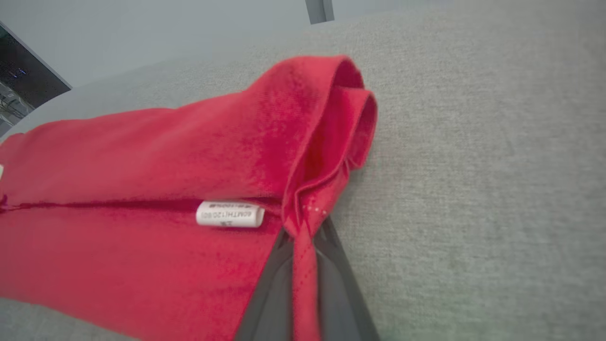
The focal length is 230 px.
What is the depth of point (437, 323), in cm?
7.5
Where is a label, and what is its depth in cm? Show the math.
Position in the image: (229, 214)
Endpoints: (196, 213), (263, 215)
Apparent span = sqrt((263 - 196)^2 + (215 - 213)^2) = 67 px
Actual span ≈ 2.9 cm
Distance from the camera = focal length * actual span / apparent span = 230 * 2.9 / 67 = 10.0 cm
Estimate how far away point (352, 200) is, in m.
0.106
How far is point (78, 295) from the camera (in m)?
0.109
